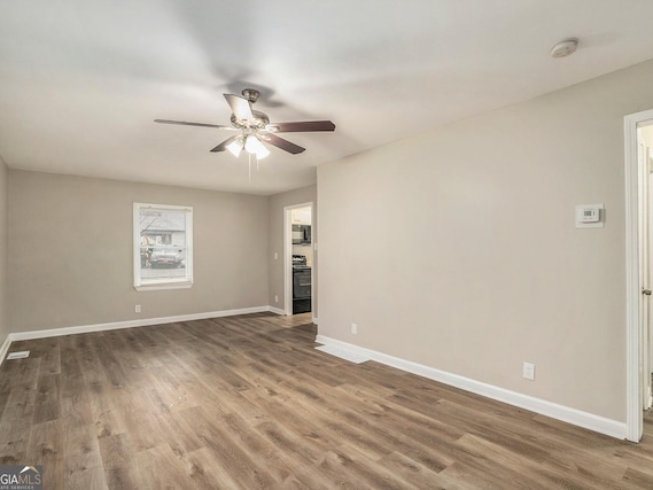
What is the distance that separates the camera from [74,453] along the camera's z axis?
7.31ft

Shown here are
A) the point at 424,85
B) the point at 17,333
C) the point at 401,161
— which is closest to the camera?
the point at 424,85

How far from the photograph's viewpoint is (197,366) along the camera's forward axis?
3893 mm

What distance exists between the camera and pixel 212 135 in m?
3.62

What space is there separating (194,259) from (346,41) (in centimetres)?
547

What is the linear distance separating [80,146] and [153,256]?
263 centimetres

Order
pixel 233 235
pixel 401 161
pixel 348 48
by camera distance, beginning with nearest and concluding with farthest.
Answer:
1. pixel 348 48
2. pixel 401 161
3. pixel 233 235

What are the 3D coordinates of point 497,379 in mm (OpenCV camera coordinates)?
(1450, 1136, 2884)

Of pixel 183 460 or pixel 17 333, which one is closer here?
pixel 183 460

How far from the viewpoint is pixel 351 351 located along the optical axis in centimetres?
428

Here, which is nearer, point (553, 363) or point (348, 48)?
point (348, 48)

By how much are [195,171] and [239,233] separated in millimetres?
2159

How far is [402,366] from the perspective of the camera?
3.66 m

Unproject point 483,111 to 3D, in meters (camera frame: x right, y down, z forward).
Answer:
(1.37, -1.15, 2.96)

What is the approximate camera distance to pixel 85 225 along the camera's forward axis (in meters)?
5.59

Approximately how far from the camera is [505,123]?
2.85 meters

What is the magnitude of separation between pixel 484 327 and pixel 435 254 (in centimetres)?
80

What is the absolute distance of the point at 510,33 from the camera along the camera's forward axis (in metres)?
1.90

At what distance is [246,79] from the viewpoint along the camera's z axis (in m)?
2.41

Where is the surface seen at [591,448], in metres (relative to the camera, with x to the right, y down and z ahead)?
(1.69, 1.29, 2.15)

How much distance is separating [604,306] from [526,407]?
994 millimetres

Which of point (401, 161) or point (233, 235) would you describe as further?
point (233, 235)

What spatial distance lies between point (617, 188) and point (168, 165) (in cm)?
493
